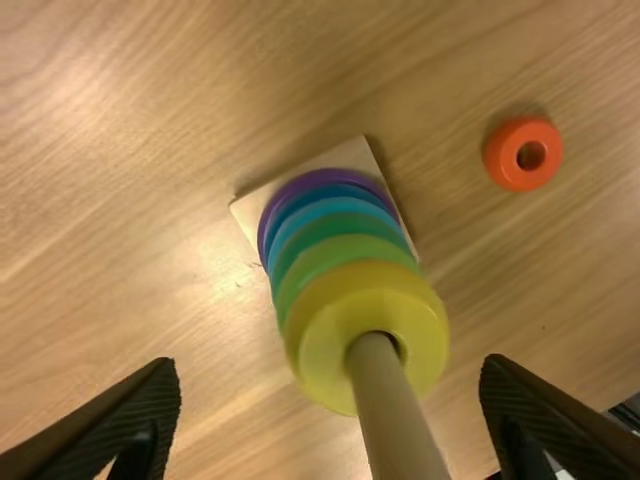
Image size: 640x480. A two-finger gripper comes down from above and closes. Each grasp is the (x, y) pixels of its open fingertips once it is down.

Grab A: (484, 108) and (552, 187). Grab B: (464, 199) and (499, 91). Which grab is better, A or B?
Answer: A

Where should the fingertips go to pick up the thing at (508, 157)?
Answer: [[500, 205], [531, 97]]

